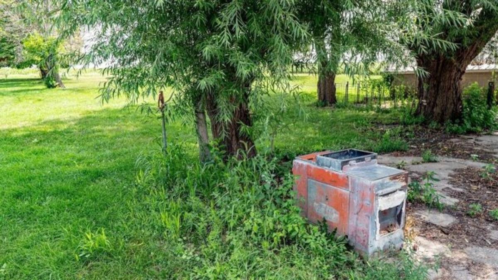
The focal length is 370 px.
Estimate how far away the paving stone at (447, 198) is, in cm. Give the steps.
Edge pixels: (437, 193), (459, 201)
Real size ≈ 22.0 cm
Size in pixels = √((459 − 437)² + (201 − 193)²) = 23 px
Distance = focal length × real size / size in pixels = 370 × 22.0 / 23 = 353.9 cm
